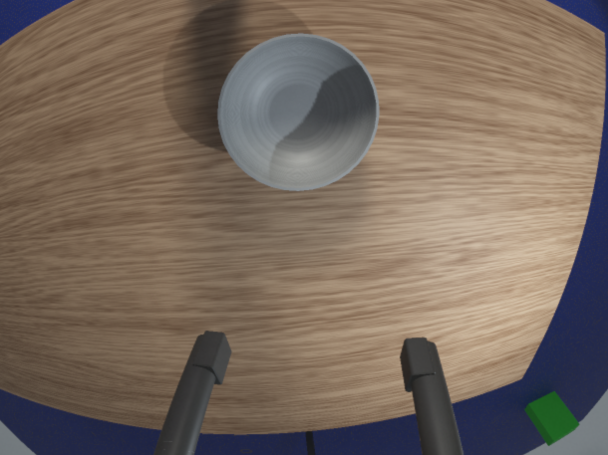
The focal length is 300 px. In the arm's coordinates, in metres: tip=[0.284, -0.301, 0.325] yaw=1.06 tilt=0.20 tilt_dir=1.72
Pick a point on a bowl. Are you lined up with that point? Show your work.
Bowl: at (298, 112)
Where the gripper would land: (297, 187)
Gap right in the picture ≈ 0.002 m
Gap up in the picture ≈ 0.091 m
Picture right, in the arm's axes = (cos(yaw), sin(yaw)) = (cos(1.06), sin(1.06)) = (0.489, 0.872)
Picture up, in the arm's axes = (-sin(yaw), cos(yaw)) = (-0.872, 0.489)
Move = gap right · picture right + gap up · picture up = 0.002 · (0.489, 0.872) + 0.091 · (-0.872, 0.489) = (-0.078, 0.046) m
New position = tip + move = (0.284, -0.301) + (-0.078, 0.046) = (0.206, -0.255) m
Distance to move = √((-0.078)² + 0.046²) = 0.091 m
Lined up (within 0.02 m)? 0.091 ≥ 0.02, so no
